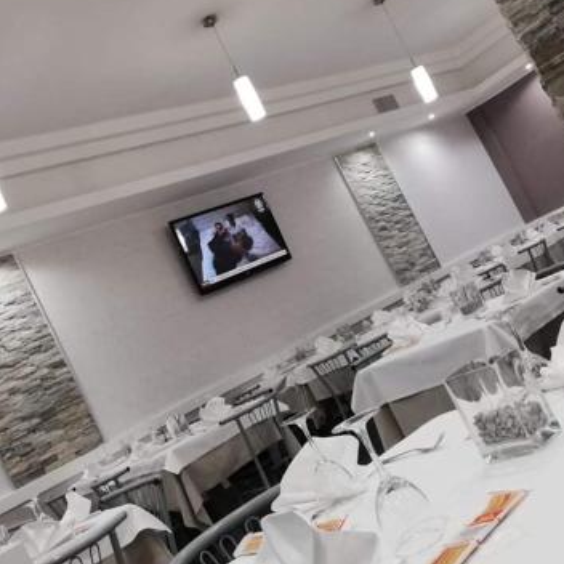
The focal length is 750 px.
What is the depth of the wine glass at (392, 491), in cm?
131.2
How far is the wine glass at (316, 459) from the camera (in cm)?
170.6
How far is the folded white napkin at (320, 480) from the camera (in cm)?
175.7
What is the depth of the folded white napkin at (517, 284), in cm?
407.4
